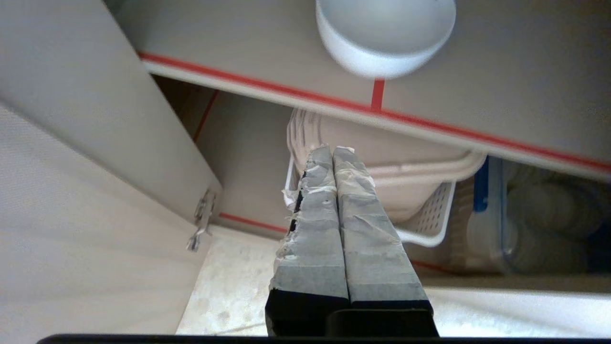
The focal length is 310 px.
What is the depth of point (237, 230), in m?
0.67
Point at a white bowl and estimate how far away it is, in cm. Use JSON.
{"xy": [383, 35], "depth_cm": 28.7}
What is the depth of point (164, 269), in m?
0.46
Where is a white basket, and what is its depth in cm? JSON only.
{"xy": [425, 237], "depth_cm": 47.4}
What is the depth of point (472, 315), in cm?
70.7
